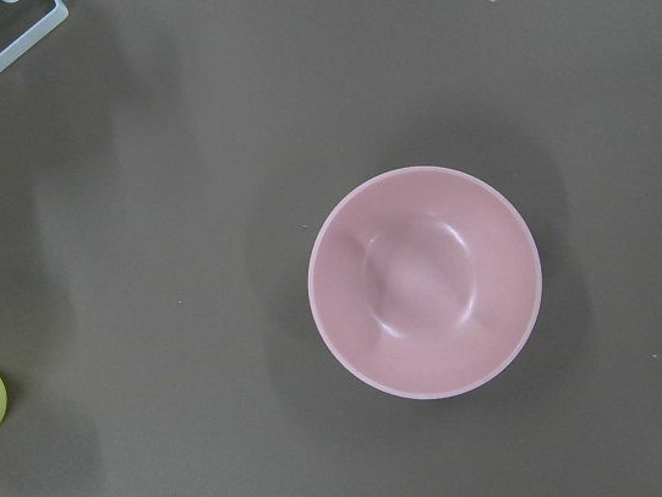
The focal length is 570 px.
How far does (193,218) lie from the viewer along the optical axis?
39.6 cm

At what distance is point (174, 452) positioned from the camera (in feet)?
1.288

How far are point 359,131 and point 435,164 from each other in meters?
0.056

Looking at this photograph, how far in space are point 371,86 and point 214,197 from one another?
0.435ft

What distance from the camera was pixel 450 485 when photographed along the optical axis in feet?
1.240

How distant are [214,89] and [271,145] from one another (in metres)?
0.056

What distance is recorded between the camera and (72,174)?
0.404m

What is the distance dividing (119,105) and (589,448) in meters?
0.395

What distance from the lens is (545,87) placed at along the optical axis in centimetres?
38.0

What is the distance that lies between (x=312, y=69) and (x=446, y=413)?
0.250 metres

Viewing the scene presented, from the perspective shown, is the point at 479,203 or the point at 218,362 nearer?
the point at 479,203

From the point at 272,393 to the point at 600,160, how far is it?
0.269 meters

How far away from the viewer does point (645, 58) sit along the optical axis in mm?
375

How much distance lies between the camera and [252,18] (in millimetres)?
397

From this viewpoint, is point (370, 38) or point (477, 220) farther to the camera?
point (370, 38)

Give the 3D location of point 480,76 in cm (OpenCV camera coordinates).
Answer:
(10.1, -11.7, 38.4)

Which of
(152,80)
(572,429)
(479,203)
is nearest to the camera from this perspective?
(479,203)

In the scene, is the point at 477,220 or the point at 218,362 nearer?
the point at 477,220

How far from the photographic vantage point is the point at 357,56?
0.390 metres

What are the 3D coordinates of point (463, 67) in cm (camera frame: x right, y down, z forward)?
(9.0, -12.3, 38.5)

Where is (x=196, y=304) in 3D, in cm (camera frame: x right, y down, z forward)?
(-9.3, 3.8, 39.4)

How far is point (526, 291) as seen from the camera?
13.14 inches

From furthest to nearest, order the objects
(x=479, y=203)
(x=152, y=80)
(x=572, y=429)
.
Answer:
(x=152, y=80), (x=572, y=429), (x=479, y=203)
